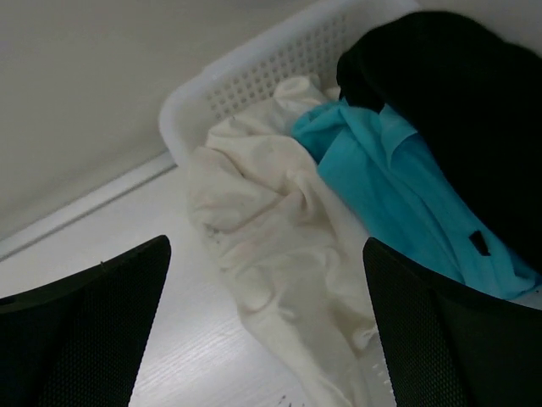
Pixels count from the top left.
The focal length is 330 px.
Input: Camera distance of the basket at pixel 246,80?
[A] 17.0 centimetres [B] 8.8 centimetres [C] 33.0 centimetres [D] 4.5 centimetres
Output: C
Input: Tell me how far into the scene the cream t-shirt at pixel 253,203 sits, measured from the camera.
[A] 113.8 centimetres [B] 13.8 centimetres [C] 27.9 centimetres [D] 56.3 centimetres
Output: C
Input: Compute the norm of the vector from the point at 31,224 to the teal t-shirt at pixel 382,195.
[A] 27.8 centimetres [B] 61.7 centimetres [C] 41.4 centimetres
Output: C
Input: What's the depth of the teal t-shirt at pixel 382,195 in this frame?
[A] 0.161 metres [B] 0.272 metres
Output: B
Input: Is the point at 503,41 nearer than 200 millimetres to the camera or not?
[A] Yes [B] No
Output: B
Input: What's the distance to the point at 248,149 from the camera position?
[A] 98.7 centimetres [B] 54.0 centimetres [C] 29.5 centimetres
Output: C
